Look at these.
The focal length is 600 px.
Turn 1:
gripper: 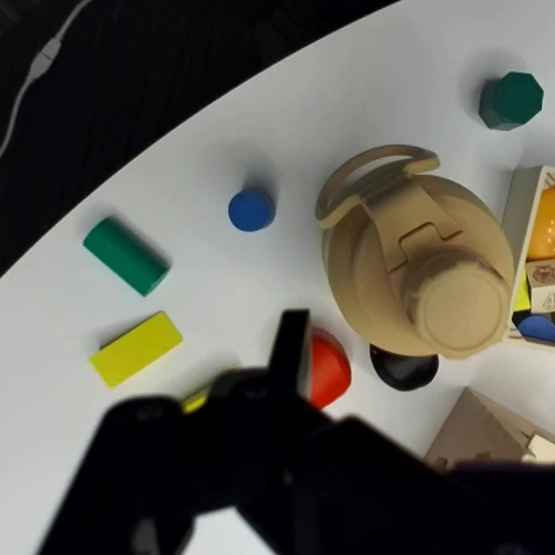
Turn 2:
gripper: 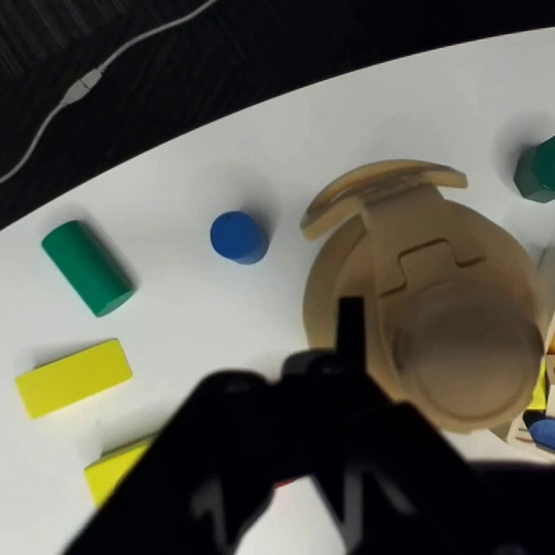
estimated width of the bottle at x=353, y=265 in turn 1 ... 8 centimetres
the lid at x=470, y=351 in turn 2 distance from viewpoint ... 16 centimetres
